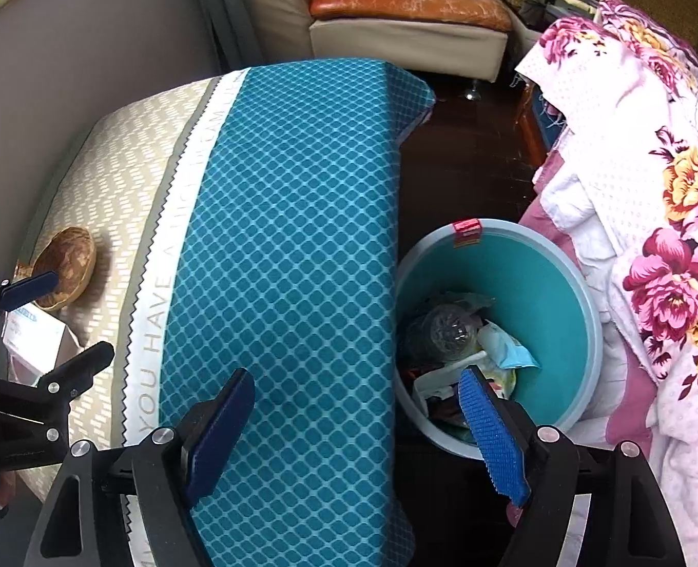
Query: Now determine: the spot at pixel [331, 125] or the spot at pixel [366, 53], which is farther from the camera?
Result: The spot at pixel [366, 53].
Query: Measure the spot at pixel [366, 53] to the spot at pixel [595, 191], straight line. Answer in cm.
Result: 86 centimeters.
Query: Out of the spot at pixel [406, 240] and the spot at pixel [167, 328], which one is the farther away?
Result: The spot at pixel [406, 240].
